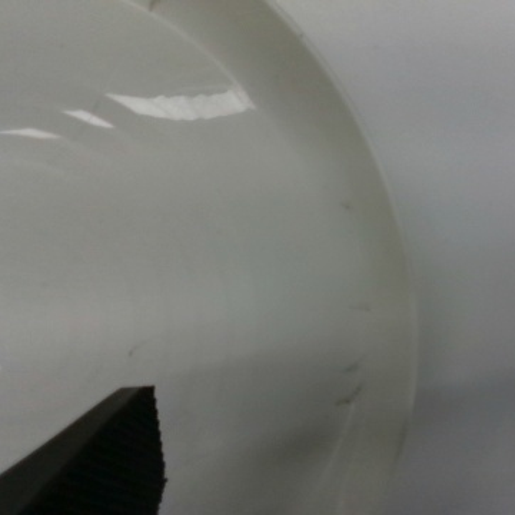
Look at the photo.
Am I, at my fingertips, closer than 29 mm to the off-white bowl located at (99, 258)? nope
